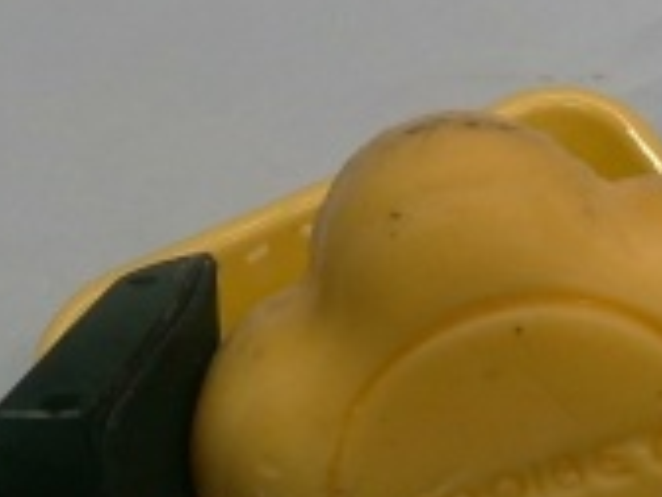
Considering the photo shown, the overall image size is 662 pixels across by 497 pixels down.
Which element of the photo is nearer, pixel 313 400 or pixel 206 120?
pixel 313 400

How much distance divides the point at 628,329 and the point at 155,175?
165mm

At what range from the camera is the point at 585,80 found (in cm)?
21.9

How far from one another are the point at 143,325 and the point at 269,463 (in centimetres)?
1.8

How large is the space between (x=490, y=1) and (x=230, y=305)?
120 millimetres

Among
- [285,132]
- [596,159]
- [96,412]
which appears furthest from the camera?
[285,132]

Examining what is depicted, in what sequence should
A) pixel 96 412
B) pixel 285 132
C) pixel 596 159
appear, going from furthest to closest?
pixel 285 132, pixel 596 159, pixel 96 412

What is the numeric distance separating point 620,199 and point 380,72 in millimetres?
159

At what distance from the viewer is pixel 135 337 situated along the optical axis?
0.080m

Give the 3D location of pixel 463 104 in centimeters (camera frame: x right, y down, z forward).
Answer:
(3.4, -3.7, 21.9)

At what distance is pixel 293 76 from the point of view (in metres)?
0.229

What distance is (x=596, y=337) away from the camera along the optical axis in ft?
0.228

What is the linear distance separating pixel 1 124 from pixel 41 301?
5.5 cm

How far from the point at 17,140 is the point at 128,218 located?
0.131 feet

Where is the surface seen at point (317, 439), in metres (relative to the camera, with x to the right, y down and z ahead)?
(-0.001, 0.017, 0.074)

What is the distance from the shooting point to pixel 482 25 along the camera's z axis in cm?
23.1

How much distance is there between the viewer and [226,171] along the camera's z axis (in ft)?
0.711

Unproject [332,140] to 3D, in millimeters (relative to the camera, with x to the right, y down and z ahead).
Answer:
(1, -27, 218)

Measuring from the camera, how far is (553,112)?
0.568ft

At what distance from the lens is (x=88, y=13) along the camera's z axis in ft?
0.809

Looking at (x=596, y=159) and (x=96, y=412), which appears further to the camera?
(x=596, y=159)

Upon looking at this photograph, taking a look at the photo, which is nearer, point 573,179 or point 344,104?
point 573,179

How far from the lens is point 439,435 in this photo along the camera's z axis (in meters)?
0.072
